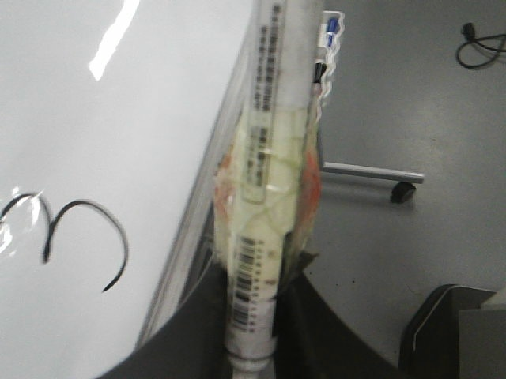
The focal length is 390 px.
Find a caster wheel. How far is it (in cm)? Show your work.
Position in the image: (403, 191)
Edge pixels: (403, 181), (403, 202)
Size in pixels = 202 - 181 = 21 px
Physical size ~ 6.0 cm
Distance = focal length * physical size / size in pixels = 390 * 6.0 / 21 = 111.4 cm
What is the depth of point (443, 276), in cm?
103.3
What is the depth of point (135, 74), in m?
0.277
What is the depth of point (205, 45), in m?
0.326
